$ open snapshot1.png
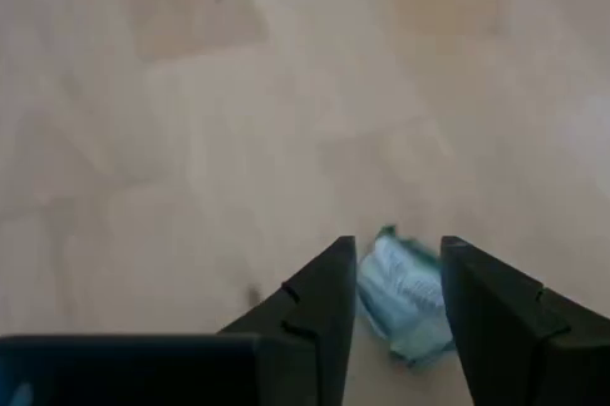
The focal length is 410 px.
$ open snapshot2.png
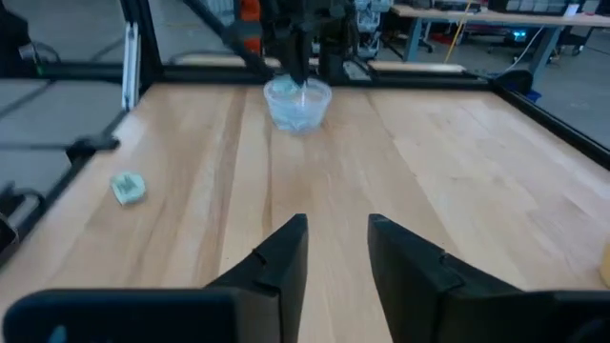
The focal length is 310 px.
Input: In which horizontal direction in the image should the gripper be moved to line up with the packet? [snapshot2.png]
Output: left
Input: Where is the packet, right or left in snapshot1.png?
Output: right
